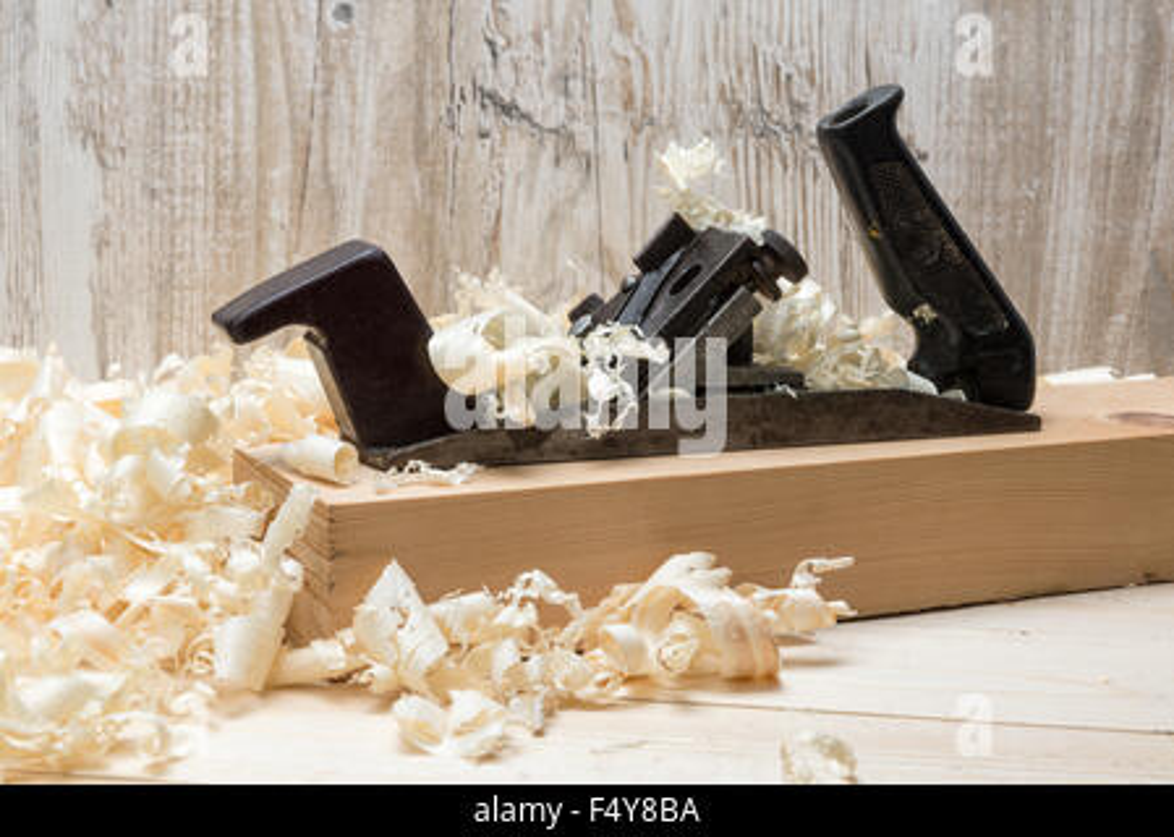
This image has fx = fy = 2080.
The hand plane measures 3 in across.
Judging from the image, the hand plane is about 10 in long.
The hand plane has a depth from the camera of 26 in.
